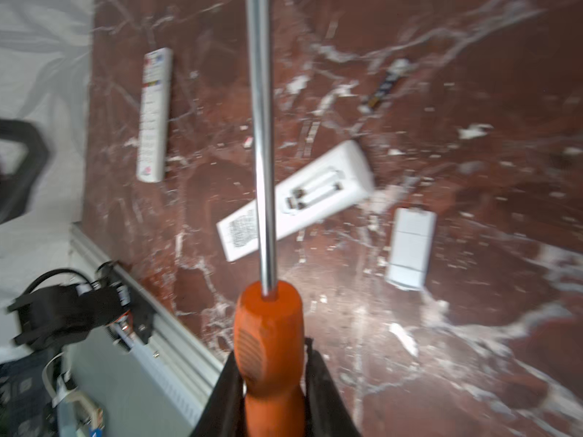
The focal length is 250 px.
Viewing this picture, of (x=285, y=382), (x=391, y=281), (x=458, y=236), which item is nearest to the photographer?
(x=285, y=382)

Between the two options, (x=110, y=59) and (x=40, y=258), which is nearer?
(x=110, y=59)

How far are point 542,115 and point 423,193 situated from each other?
77 millimetres

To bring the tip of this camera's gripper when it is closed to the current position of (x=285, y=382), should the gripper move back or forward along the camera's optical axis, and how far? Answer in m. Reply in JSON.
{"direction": "back", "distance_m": 0.027}

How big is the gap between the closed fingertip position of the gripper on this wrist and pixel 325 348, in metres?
0.18

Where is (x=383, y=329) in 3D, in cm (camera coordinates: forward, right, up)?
(22.3, 7.9, -9.1)

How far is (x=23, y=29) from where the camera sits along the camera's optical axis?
0.45 meters

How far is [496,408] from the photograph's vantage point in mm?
187

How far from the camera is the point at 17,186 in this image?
0.424 feet

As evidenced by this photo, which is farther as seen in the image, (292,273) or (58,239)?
(58,239)

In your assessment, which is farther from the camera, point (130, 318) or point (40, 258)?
point (40, 258)

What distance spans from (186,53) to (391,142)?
0.31m

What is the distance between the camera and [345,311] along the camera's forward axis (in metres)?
0.24

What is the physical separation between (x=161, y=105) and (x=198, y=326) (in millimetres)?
313

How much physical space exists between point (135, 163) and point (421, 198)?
45.5 cm

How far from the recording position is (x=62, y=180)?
567 mm

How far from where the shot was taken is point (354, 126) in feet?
0.75

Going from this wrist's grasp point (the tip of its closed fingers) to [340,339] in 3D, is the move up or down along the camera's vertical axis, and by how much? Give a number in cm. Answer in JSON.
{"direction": "down", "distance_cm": 5.9}

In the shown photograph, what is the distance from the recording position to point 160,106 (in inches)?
13.91

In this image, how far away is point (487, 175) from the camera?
18.5 cm

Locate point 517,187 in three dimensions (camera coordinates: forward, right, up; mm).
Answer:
(177, 149, 19)

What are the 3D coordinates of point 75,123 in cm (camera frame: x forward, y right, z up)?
(55.9, -52.6, 21.7)

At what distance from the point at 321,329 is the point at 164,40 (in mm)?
441

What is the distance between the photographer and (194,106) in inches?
13.30

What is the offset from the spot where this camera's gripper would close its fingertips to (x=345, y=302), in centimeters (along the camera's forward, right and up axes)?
(14.6, 5.9, -2.4)

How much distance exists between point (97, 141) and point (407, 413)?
0.67m

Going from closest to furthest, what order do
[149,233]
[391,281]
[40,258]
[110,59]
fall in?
[391,281] → [149,233] → [110,59] → [40,258]
